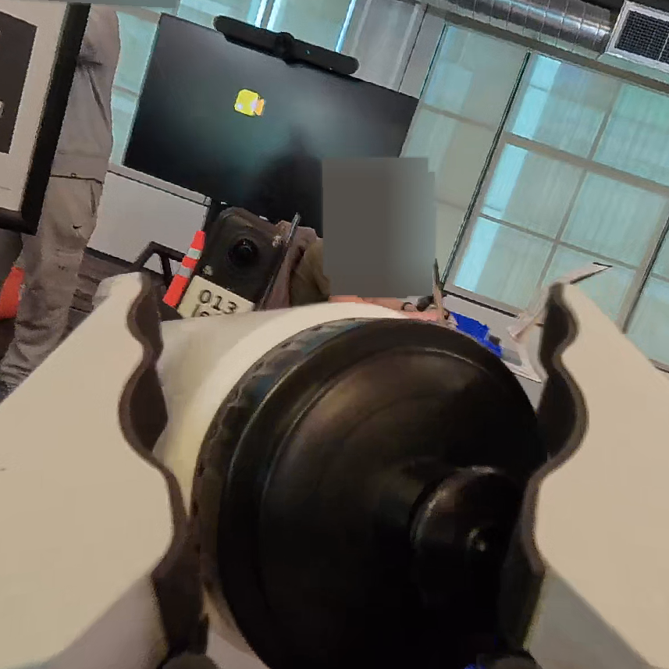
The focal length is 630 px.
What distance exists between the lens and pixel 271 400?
118mm

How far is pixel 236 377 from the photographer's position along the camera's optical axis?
131mm

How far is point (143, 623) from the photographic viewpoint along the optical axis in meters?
0.069

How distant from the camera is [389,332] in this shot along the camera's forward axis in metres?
0.126

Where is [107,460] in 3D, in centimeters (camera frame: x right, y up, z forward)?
(-3.0, -1.7, 8.4)

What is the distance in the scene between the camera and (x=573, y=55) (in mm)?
4956

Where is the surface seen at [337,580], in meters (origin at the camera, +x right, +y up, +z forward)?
(0.001, -0.046, 0.117)

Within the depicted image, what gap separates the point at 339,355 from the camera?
121mm

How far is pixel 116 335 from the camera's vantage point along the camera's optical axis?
10.9cm

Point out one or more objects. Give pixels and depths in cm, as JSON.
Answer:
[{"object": "black screen", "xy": [267, 116], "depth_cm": 385.4}, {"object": "black cap", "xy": [356, 506], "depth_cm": 11.8}]

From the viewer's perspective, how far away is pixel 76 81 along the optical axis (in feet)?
6.264
